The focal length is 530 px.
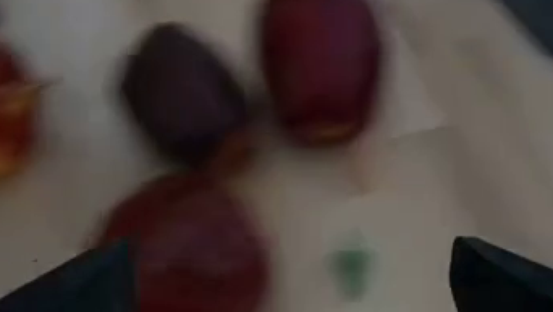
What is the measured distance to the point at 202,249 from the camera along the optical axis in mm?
184

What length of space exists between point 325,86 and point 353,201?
0.059 m

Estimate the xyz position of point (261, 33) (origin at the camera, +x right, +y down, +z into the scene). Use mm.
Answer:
(-8, -59, 256)

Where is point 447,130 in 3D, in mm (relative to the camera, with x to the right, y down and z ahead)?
(88, -13, 279)

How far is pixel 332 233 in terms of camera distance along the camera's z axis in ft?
0.825

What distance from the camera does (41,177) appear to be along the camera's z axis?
10.74 inches

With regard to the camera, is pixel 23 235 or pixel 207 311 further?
pixel 23 235

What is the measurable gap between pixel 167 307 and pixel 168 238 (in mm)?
24

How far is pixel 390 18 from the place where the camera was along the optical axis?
32.1 cm

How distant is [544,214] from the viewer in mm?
253

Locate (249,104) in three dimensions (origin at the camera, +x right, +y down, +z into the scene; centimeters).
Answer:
(-1.3, -2.4, 24.8)

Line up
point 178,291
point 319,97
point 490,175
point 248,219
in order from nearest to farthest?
point 178,291 < point 248,219 < point 319,97 < point 490,175

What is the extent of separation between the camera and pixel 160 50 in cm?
23.7

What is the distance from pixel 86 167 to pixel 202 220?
11.4 centimetres

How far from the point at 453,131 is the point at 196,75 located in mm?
136

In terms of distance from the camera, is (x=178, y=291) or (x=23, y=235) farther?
(x=23, y=235)

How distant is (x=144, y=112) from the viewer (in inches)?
9.20

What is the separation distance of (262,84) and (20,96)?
0.389 feet

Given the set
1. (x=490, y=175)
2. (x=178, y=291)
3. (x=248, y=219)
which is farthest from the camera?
(x=490, y=175)

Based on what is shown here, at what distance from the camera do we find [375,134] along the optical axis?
0.916 feet

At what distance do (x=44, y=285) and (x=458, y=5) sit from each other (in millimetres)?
306

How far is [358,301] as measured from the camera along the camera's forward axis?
234mm

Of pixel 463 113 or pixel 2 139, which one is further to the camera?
pixel 463 113
